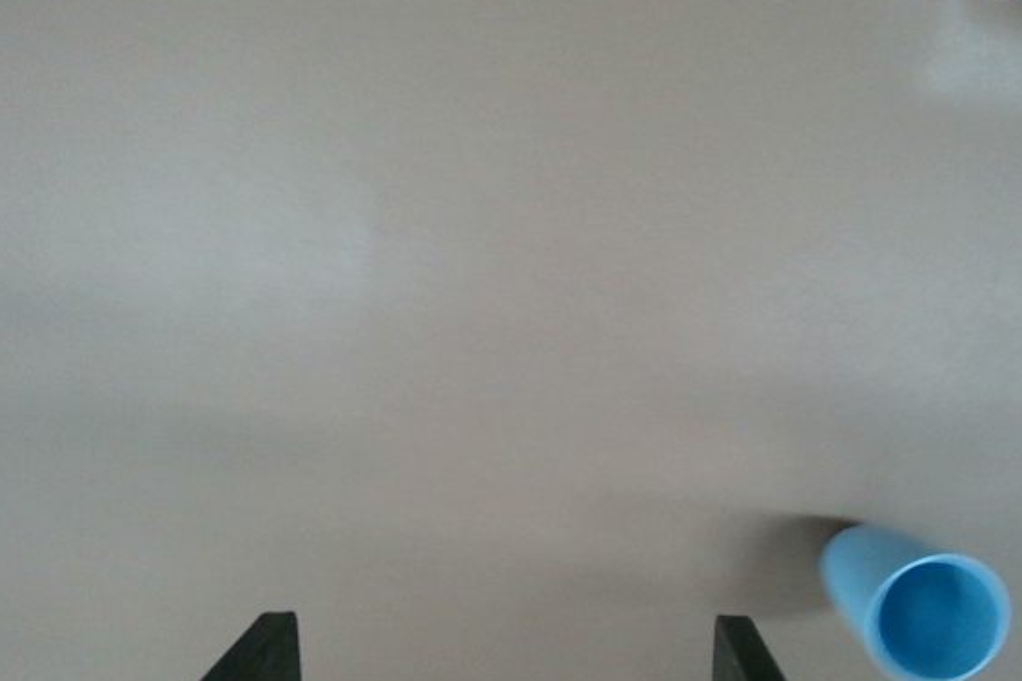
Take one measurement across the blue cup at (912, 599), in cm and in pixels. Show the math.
Physical size ~ 7.7 cm
Opposite edges: (887, 673), (931, 546)
Size in pixels = sqrt((931 - 887)**2 + (673 - 546)**2) = 134 px
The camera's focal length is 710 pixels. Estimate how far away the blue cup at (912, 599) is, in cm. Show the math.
Depth = focal length * physical size / size in pixels = 710 * 7.7 / 134 = 40.8 cm
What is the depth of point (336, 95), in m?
0.464
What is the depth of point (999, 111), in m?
0.463
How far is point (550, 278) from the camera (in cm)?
47.5
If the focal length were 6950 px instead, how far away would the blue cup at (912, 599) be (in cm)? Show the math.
Depth = focal length * physical size / size in pixels = 6950 * 7.7 / 134 = 399.4 cm
